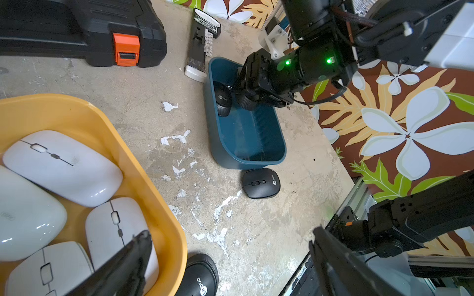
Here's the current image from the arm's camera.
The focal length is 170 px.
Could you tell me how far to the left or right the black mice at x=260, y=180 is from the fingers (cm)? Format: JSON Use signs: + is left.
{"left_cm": -5.2}

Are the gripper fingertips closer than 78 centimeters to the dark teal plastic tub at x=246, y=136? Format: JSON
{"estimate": true}

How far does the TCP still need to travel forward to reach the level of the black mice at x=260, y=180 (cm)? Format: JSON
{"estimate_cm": 21.1}

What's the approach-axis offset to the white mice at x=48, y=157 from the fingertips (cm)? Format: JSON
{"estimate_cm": 9.8}

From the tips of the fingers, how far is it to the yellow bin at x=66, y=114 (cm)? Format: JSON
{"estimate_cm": 24.8}

